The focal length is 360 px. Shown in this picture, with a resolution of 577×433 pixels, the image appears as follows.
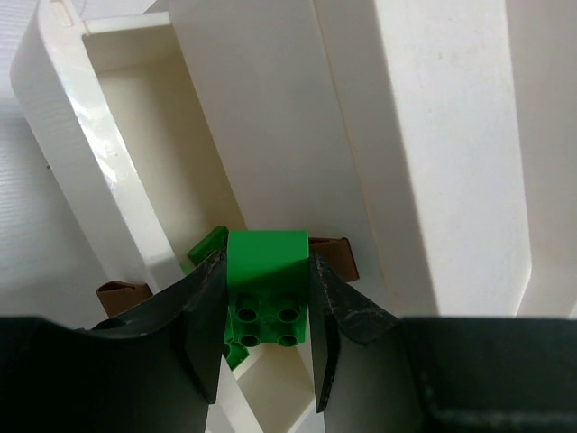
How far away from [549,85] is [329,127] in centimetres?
19.2

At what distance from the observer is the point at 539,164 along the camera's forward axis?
246 millimetres

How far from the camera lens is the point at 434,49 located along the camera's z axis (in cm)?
13.9

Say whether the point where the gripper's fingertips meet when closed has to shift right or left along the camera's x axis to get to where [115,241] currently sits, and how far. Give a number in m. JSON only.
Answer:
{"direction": "left", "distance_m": 0.073}

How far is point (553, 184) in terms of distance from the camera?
0.812ft

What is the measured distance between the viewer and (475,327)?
1.32 inches

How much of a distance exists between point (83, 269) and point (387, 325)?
264 millimetres

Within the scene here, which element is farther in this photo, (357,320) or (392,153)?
(392,153)

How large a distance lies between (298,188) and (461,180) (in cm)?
7.7

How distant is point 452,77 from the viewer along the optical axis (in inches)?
6.07

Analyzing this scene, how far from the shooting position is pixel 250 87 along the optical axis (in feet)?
0.467

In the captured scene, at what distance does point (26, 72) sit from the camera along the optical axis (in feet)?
0.497

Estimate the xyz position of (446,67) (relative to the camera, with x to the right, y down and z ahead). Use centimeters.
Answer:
(7.0, -6.5, 15.0)

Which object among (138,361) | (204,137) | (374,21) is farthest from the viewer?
(204,137)

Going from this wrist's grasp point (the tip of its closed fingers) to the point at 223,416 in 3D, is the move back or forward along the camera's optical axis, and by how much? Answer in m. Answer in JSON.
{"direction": "forward", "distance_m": 0.035}

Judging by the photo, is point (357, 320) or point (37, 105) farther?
point (37, 105)

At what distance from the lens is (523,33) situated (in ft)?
0.720

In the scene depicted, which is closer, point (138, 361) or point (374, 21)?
point (138, 361)

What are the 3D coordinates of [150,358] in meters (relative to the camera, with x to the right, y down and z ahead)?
(-0.021, 0.022, 0.057)

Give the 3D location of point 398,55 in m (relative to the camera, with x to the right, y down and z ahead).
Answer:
(0.035, -0.050, 0.107)

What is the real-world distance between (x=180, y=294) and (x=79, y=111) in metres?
0.087

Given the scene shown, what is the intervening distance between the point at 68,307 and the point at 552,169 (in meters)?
0.363

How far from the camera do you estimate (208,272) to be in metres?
0.115

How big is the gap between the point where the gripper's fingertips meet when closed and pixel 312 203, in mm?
30

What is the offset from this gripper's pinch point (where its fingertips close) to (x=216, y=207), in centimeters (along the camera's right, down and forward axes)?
(-4.0, -2.5, 10.0)

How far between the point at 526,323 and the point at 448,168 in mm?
131

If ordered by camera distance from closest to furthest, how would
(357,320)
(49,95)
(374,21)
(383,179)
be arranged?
(357,320) < (374,21) < (383,179) < (49,95)
